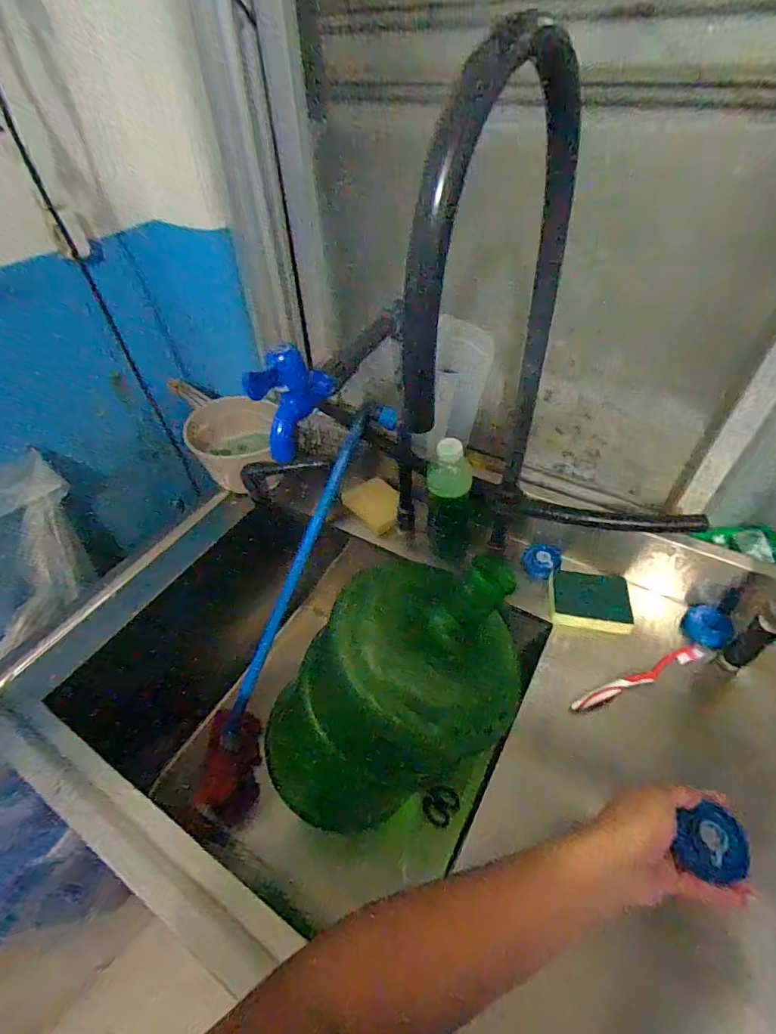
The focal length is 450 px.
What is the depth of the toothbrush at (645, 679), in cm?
53.9
